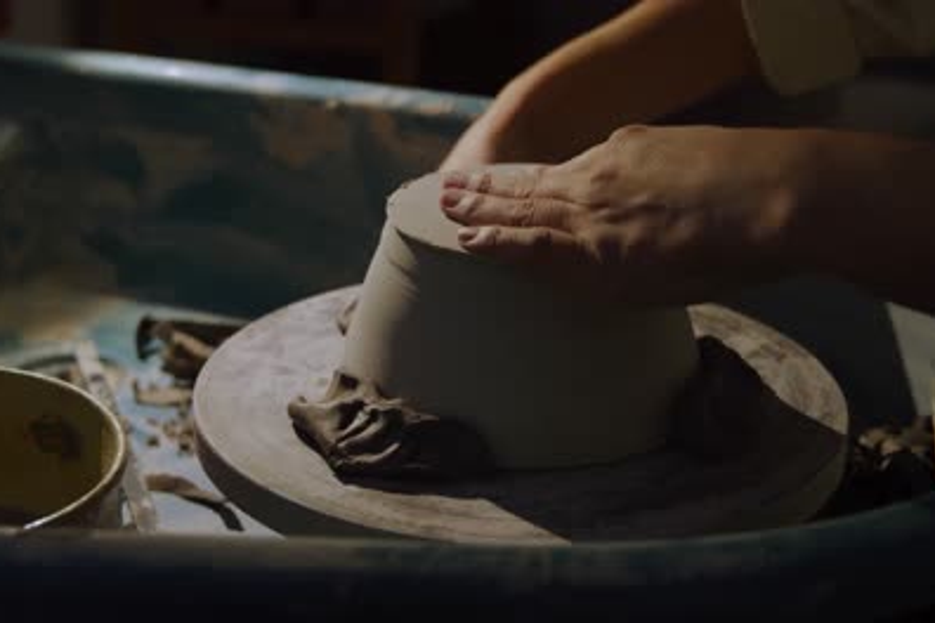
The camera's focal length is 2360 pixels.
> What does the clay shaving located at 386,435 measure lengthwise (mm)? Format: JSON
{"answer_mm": 98}
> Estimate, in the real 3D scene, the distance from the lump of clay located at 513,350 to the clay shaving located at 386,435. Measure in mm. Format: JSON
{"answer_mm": 72}
